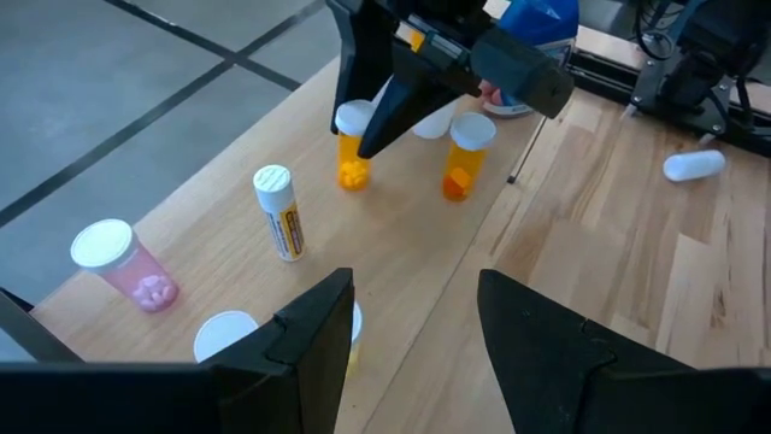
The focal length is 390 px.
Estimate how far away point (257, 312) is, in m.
0.227
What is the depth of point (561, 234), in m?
0.450
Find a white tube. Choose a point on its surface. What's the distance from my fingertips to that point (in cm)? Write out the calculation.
Where the fingertips would meet: at (424, 288), depth ≈ 11.0 cm
White tube: at (280, 213), depth ≈ 20.4 cm
Ahead = object depth - fingertip depth = 20.4 - 11.0 = 9.4 cm
Right of the fingertips ≈ -6.6 cm
Down from the fingertips ≈ -2.2 cm
Total distance = √(ahead² + right² + down²) = √(9.4² + (-6.6)² + (-2.2)²) = 11.7 cm
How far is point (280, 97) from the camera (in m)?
1.877
